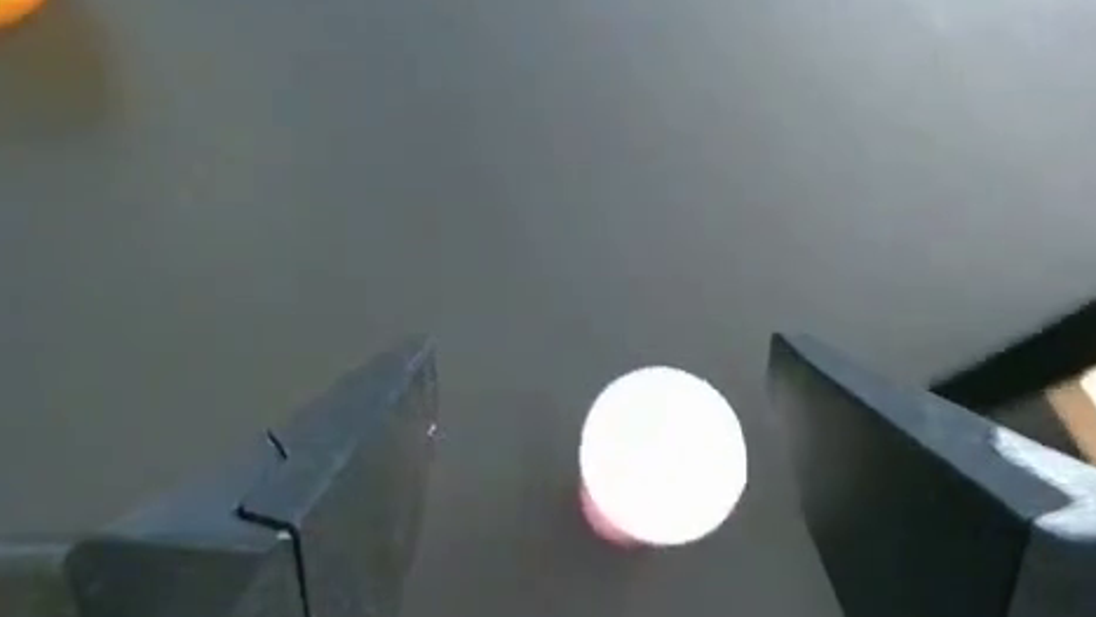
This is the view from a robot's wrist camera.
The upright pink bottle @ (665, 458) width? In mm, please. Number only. 27
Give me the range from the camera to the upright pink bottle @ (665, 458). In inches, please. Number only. 4.9
